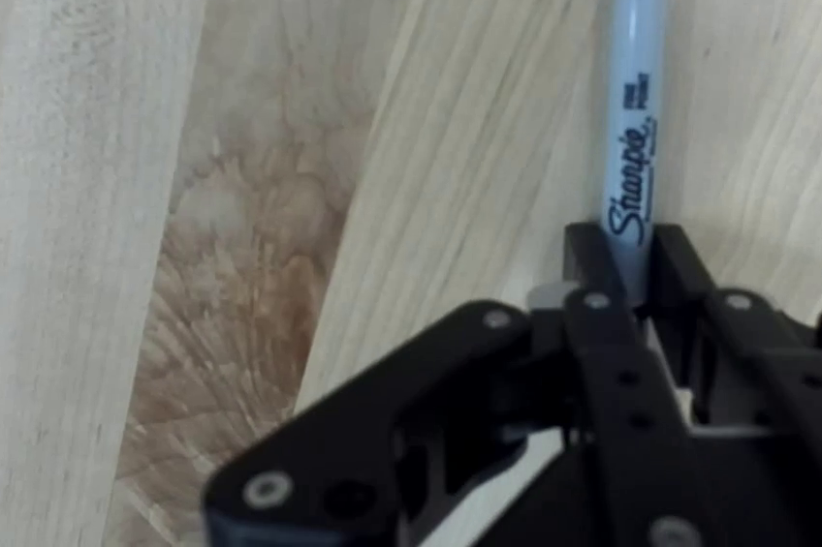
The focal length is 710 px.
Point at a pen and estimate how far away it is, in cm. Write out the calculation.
Position in the image: (635, 64)
Edge pixels: (609, 107), (659, 109)
Span in pixels = √((659 - 609)² + (109 - 107)²) = 50 px
True span ≈ 1.1 cm
Distance = focal length · true span / span in pixels = 710 · 1.1 / 50 = 15.6 cm
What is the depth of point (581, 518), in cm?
8.2
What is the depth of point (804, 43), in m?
0.166
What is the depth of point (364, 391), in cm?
10.1
